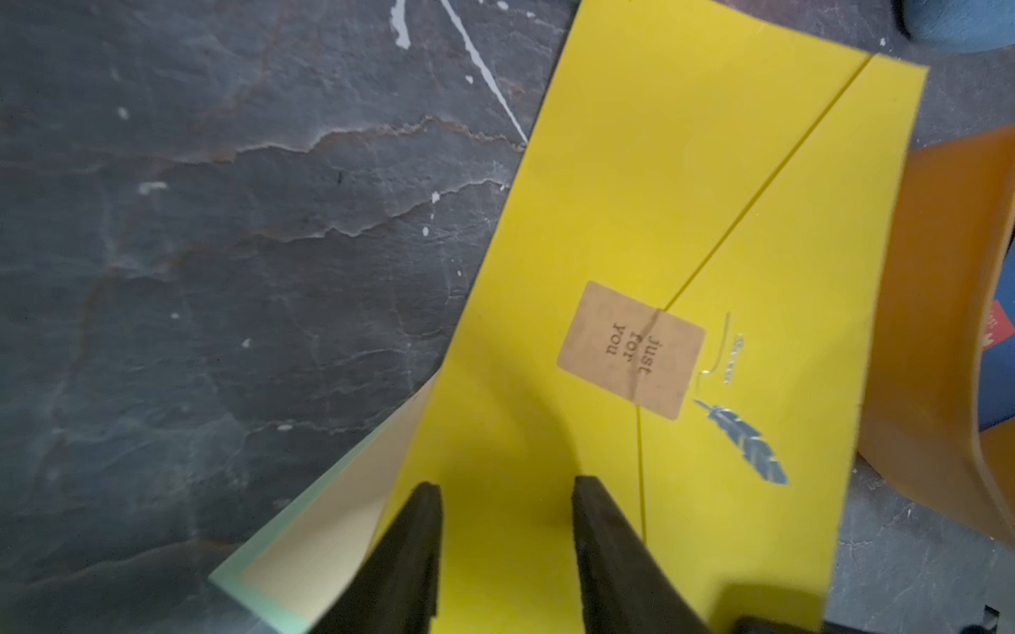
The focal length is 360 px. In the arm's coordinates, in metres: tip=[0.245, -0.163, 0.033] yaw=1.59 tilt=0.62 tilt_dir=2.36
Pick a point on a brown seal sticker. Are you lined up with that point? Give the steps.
Brown seal sticker: pixel (632, 348)
Spot straight below the gripper: (494, 490)
Error right in the picture ≈ 0.043 m
Error up in the picture ≈ 0.036 m
Picture right, in the arm's axes = (cos(yaw), sin(yaw)) = (cos(1.59), sin(1.59)) = (-0.019, 1.000)
Picture up, in the arm's axes = (-sin(yaw), cos(yaw)) = (-1.000, -0.019)
Move = error right * picture right + error up * picture up = 0.043 * (-0.019, 1.000) + 0.036 * (-1.000, -0.019) = (-0.037, 0.042) m
New position = tip + move = (0.245, -0.163) + (-0.037, 0.042) = (0.208, -0.121) m
Distance to move = sqrt((-0.037)^2 + 0.042^2) = 0.056 m
Lined up (within 0.02 m)? 0.056 >= 0.02, so no
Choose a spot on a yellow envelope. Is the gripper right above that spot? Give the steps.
Yellow envelope: pixel (706, 183)
Spot straight below the gripper: (494, 490)
Error right in the picture ≈ 0.069 m
Error up in the picture ≈ 0.086 m
Picture right, in the arm's axes = (cos(yaw), sin(yaw)) = (cos(1.59), sin(1.59)) = (-0.019, 1.000)
Picture up, in the arm's axes = (-sin(yaw), cos(yaw)) = (-1.000, -0.019)
Move = error right * picture right + error up * picture up = 0.069 * (-0.019, 1.000) + 0.086 * (-1.000, -0.019) = (-0.087, 0.067) m
New position = tip + move = (0.245, -0.163) + (-0.087, 0.067) = (0.158, -0.096) m
Distance to move = sqrt((-0.087)^2 + 0.067^2) = 0.110 m
Lined up (within 0.02 m)? 0.110 >= 0.02, so no
